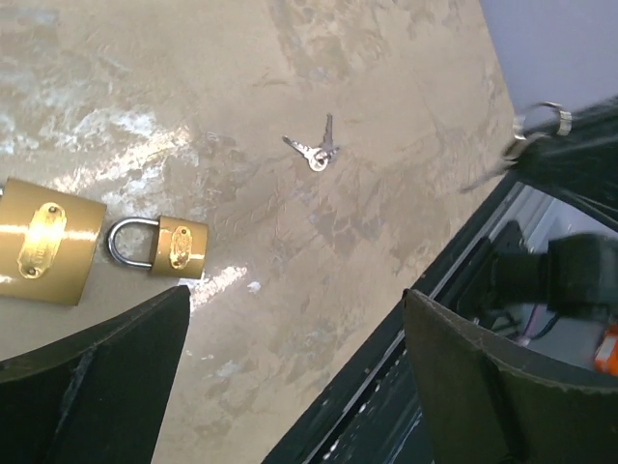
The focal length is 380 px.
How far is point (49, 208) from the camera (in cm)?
18.9
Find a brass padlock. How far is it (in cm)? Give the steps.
Position in the image: (50, 227)
Opposite edges: (26, 299), (55, 191)
Apparent size = sqrt((55 - 26)**2 + (299 - 191)**2) = 112 px
True size ~ 5.6 cm
Distance from the camera = focal length * true size / apparent size = 380 * 5.6 / 112 = 19.0 cm
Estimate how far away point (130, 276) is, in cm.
22.5
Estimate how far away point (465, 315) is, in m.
0.425
